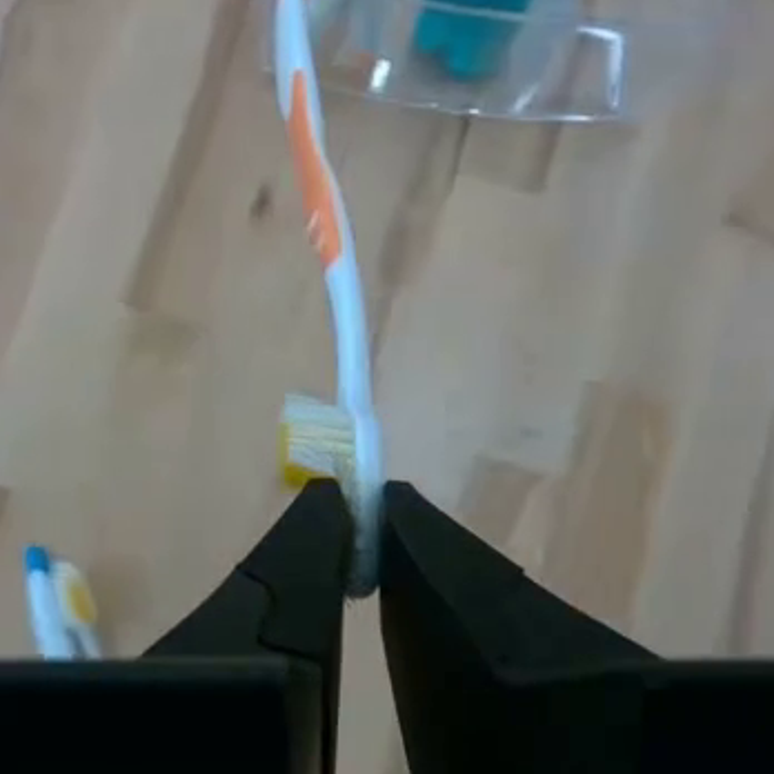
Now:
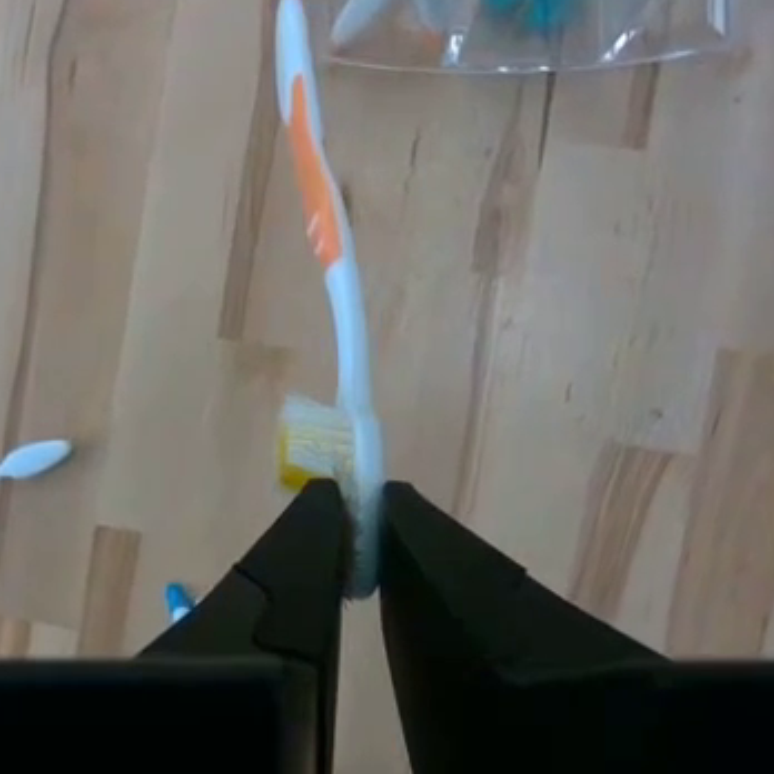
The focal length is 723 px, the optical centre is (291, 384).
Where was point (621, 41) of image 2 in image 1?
[530, 99]
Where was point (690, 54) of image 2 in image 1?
[586, 120]
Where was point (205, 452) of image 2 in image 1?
[92, 415]
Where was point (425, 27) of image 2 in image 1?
[360, 57]
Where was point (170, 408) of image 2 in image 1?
[64, 366]
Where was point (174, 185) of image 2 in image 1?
[106, 156]
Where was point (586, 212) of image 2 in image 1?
[483, 241]
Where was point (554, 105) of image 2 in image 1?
[467, 142]
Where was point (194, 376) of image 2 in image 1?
[94, 339]
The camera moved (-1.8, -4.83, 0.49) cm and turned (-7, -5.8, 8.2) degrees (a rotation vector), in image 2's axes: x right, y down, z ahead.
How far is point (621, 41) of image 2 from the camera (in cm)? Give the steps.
In image 1: (530, 99)
Lens distortion: small
Corrected for the turn = (530, 99) rotated by (7, 5.8, -8.2) degrees = (577, -63)
Shift in y = -63 - 41 = -104 px
Pixels from centre = -63 - 384 = -447 px
Depth = (focal length * move down - pixels from centre * move ahead) / shift = (723 * (-4.83) - (-447) * 0.49) / (-104) = (-3492.09 - (-219.03)) / (-104) = -3273.06 / (-104) = 31.5 cm
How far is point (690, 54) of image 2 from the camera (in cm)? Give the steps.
In image 1: (586, 120)
Lens distortion: small
Corrected for the turn = (586, 120) rotated by (7, 5.8, -8.2) degrees = (643, -51)
Shift in y = -51 - 54 = -105 px
Pixels from centre = -51 - 384 = -435 px
Depth = (focal length * move down - pixels from centre * move ahead) / shift = (723 * (-4.83) - (-435) * 0.49) / (-105) = (-3492.09 - (-213.15)) / (-105) = -3278.94 / (-105) = 31.2 cm
